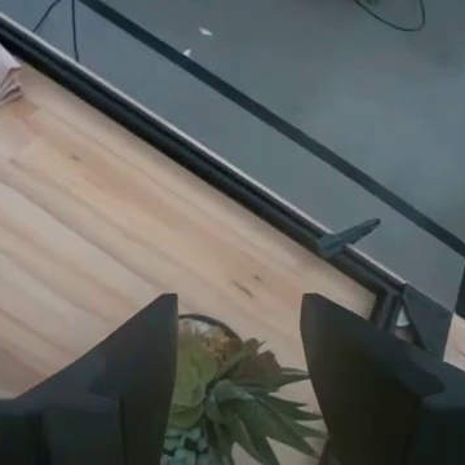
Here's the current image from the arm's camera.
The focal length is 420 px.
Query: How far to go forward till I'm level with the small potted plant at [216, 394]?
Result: 12.9 centimetres
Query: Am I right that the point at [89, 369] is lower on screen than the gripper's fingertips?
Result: yes
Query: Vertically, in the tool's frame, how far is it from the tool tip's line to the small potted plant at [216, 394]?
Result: down 14.4 centimetres
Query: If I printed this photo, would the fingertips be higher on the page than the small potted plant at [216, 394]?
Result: yes
